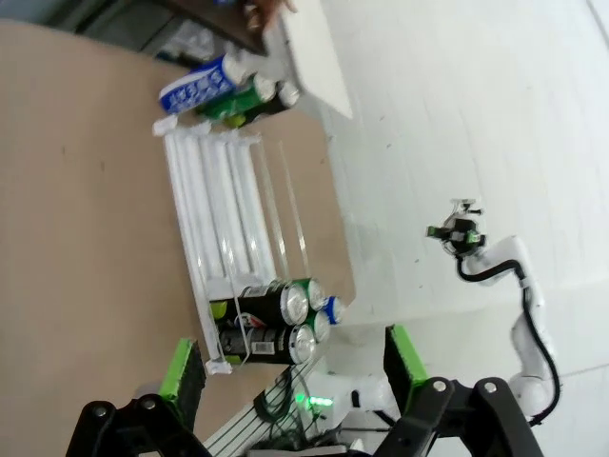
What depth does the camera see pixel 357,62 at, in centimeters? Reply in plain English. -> Pixel 357,62 appears at a camera distance of 191.3cm.
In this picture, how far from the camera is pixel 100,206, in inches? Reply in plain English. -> The camera sees pixel 100,206 at a depth of 14.0in.
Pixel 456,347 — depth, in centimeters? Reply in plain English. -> From the lens, pixel 456,347 is about 187.7cm away.
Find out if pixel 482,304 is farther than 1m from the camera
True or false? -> True
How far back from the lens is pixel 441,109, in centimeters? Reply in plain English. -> In camera coordinates, pixel 441,109 has a depth of 176.6cm.
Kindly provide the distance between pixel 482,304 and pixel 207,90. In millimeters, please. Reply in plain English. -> Straight-line distance, pixel 482,304 to pixel 207,90: 1895mm.
